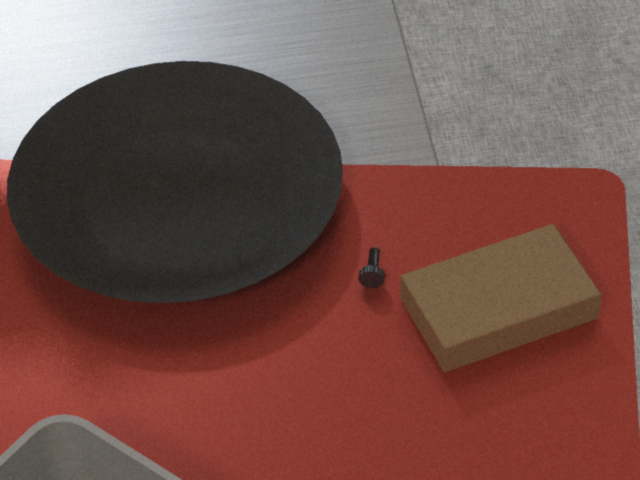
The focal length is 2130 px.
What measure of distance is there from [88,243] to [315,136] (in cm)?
14.5

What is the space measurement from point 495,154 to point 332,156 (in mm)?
1192

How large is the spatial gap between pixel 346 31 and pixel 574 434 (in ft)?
1.099

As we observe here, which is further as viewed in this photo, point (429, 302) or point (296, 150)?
point (296, 150)

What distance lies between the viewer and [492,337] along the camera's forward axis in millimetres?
1120

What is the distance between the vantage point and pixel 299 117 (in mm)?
1234

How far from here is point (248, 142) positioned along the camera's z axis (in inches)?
48.80

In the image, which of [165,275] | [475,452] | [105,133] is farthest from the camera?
[105,133]

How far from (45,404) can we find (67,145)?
180mm

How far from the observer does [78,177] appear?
122.4cm

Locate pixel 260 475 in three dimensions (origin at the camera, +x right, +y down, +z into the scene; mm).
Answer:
(-30, 120, 1085)

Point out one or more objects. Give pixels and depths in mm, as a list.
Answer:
- plate [174,181]: 1222 mm

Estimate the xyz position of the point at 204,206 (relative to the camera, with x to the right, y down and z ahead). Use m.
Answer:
(-0.065, -0.019, 1.208)

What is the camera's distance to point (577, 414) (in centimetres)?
110.4

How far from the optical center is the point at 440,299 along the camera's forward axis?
1132 mm

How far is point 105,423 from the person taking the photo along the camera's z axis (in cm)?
111.1

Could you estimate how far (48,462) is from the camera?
3.403 feet
